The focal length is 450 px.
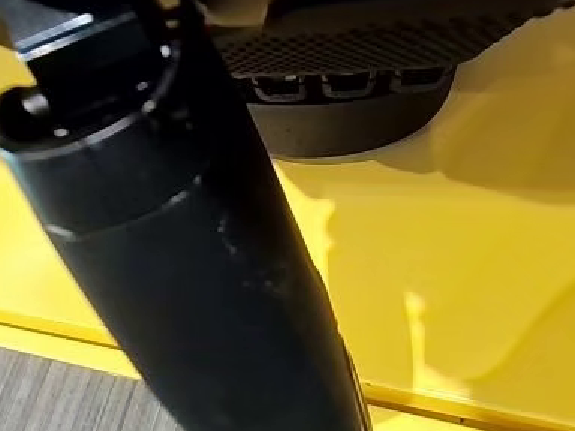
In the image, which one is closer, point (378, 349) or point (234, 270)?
point (234, 270)

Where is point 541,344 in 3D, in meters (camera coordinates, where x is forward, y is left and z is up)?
(0.139, -0.081, -0.041)

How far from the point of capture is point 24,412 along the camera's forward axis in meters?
0.860

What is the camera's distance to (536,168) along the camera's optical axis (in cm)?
16.8

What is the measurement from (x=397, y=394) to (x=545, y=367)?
4.7 cm

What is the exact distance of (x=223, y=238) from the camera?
0.069m

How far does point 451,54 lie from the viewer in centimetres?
6.5

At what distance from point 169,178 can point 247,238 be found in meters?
0.016

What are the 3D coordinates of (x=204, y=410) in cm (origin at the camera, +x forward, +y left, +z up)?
(7.8, 1.5, -3.4)

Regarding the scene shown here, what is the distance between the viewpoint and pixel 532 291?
0.485 ft

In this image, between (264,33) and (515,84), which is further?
(515,84)

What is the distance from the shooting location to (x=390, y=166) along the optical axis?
18.9 centimetres

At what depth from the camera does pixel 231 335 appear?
74mm

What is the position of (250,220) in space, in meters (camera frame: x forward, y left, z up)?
(0.071, 0.006, -0.001)

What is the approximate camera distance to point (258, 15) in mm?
60

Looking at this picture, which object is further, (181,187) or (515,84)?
(515,84)

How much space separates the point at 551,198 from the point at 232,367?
139 mm

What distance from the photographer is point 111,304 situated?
0.223ft

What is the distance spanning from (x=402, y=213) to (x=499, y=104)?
6.3 cm

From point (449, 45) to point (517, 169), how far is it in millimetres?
126

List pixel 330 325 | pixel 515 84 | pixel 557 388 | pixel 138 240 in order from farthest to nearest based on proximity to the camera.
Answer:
pixel 515 84 → pixel 557 388 → pixel 330 325 → pixel 138 240

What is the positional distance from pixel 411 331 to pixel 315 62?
4.32 inches

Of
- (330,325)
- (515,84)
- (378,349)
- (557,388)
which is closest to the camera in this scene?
(330,325)
